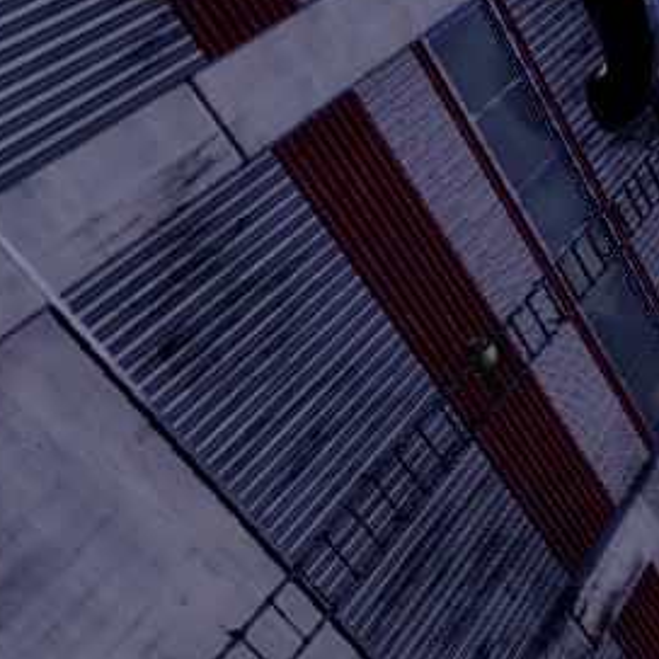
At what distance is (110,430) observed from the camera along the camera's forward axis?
752 centimetres

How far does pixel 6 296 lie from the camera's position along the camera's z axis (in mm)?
7085

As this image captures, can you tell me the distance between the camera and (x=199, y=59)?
28.6 ft

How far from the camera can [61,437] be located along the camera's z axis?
23.9 feet

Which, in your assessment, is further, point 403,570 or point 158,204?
point 403,570

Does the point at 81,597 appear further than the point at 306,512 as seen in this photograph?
No

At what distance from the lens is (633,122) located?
42.0 ft

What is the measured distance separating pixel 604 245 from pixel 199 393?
23.8 feet

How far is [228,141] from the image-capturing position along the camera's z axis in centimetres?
853

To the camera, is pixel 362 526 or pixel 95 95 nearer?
pixel 95 95

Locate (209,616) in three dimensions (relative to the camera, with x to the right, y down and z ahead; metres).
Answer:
(-1.17, 2.89, 7.66)

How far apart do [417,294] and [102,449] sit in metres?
4.25

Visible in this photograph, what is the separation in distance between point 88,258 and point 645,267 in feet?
29.1

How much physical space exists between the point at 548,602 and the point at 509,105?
7094 millimetres

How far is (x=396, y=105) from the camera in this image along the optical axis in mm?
10074

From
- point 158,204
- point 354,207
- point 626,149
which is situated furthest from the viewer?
point 626,149

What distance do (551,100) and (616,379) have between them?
169 inches

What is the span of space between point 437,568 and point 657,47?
797cm

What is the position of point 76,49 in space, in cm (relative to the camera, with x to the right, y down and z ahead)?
(-229, -254, 805)

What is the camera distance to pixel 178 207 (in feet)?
26.4

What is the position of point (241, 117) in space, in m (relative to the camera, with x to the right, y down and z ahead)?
(-0.85, -2.14, 8.61)

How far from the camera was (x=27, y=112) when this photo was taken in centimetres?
770

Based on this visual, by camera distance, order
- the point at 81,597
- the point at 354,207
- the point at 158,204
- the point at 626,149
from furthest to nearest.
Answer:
the point at 626,149, the point at 354,207, the point at 158,204, the point at 81,597
